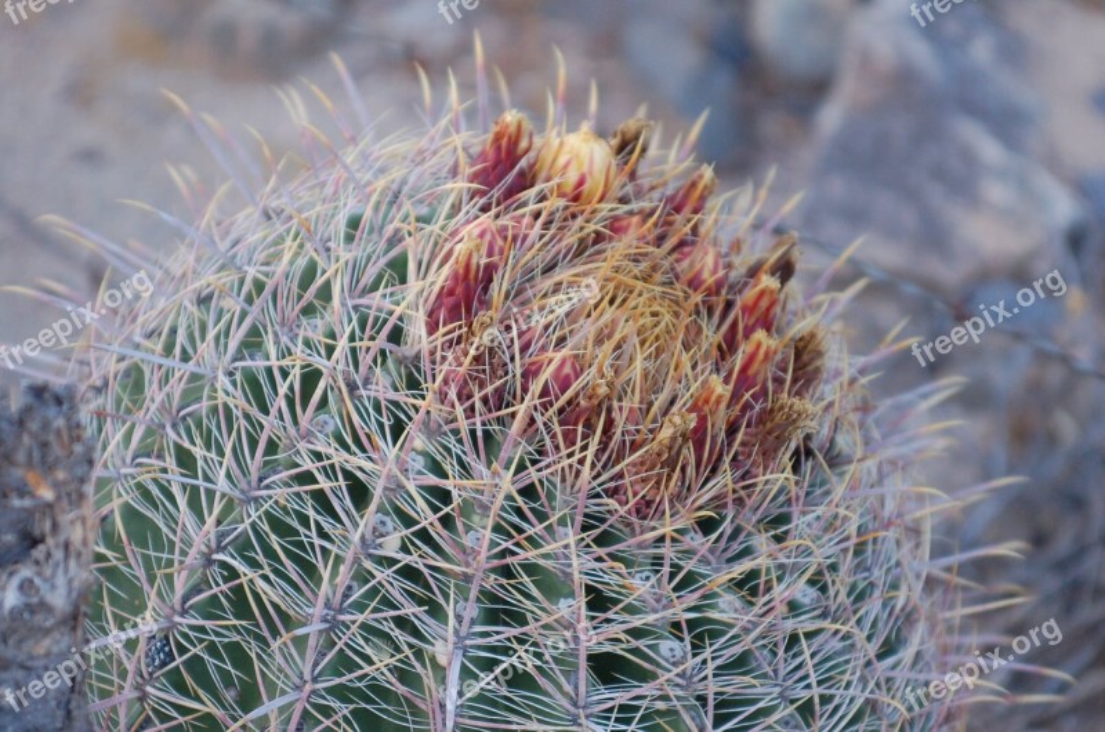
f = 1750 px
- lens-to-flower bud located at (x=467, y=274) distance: 604 mm.
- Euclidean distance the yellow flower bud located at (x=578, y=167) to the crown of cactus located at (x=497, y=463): 127 mm.
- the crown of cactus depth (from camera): 582 mm.
